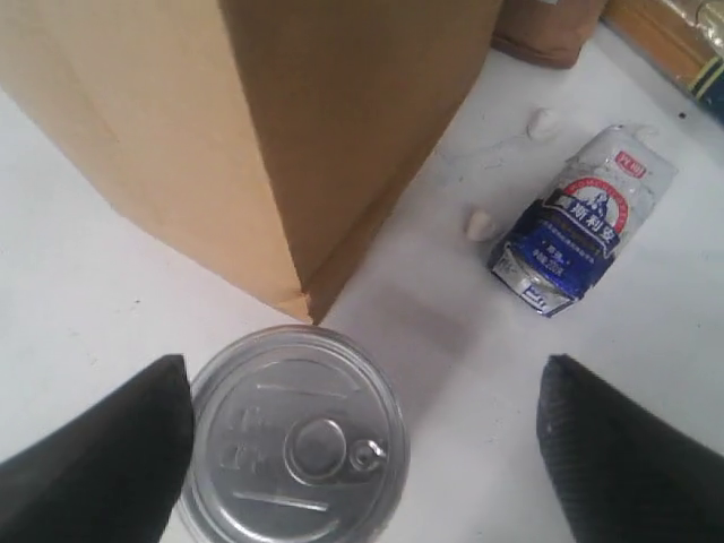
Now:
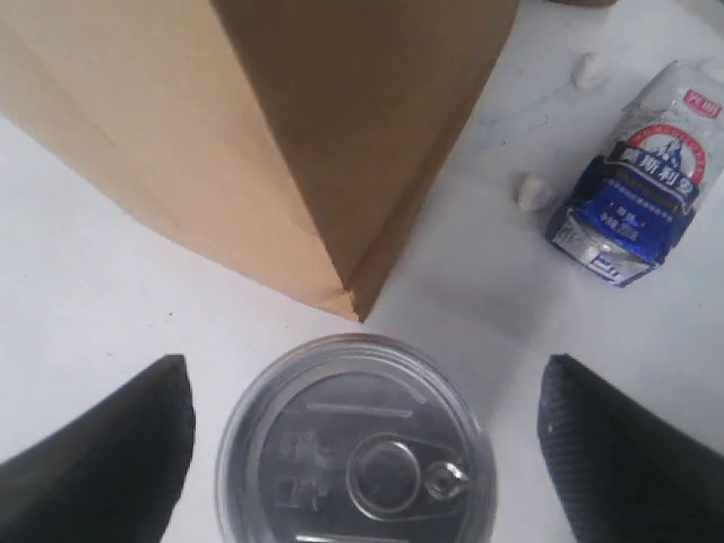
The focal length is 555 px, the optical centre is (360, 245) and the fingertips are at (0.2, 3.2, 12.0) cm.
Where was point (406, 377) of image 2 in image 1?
[345, 366]
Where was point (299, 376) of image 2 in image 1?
[251, 359]
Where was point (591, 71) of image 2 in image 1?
[543, 124]
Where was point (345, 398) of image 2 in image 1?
[289, 381]
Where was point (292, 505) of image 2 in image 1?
[234, 467]
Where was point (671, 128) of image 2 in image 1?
[601, 182]
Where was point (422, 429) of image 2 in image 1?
[353, 411]
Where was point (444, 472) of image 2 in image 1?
[366, 448]
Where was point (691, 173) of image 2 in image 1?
[614, 223]
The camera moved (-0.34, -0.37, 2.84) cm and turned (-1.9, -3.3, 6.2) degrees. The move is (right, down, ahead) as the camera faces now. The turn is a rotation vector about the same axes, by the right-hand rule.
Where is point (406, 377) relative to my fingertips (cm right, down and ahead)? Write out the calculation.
In image 1: (345, 366)
Lens distortion: small
With the camera's turn undone = (345, 366) rotated by (1.9, 3.3, -6.2) degrees = (389, 346)
Disparity in y = 346 - 377 = -31 px
Pixels from centre = 346 - 245 = 101 px
Depth = (focal length * move down - pixels from centre * move ahead) / disparity = (555 * (-0.37) - 101 * 2.84) / (-31) = (-205.35 - 286.84) / (-31) = -492.19 / (-31) = 15.9 cm
Right of the camera = (x - centre x) * depth / focal length = (406 - 360) * 15.9 / 555 = 1.3 cm
Down from the camera = (y - centre y) * depth / focal length = (377 - 245) * 15.9 / 555 = 3.8 cm
Offset = (right, down, depth) - fingertips = (1.3, 3.8, 15.9) - (0.2, 3.2, 12.0) = (1.1, 0.6, 3.9) cm
Between the fingers? no
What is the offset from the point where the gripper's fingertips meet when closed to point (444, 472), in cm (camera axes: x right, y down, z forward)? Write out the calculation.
In image 1: (366, 448)
Lens distortion: small
With the camera's turn undone = (366, 448) rotated by (1.9, 3.3, -6.2) degrees = (418, 425)
Disparity in y = 425 - 472 = -47 px
Pixels from centre = 425 - 245 = 180 px
Depth = (focal length * move down - pixels from centre * move ahead) / disparity = (555 * (-0.37) - 180 * 2.84) / (-47) = (-205.35 - 511.2) / (-47) = -716.55 / (-47) = 15.2 cm
Right of the camera = (x - centre x) * depth / focal length = (444 - 360) * 15.2 / 555 = 2.3 cm
Down from the camera = (y - centre y) * depth / focal length = (472 - 245) * 15.2 / 555 = 6.2 cm
Offset = (right, down, depth) - fingertips = (2.3, 6.2, 15.2) - (0.2, 3.2, 12.0) = (2.1, 3.0, 3.2) cm
Between the fingers? no
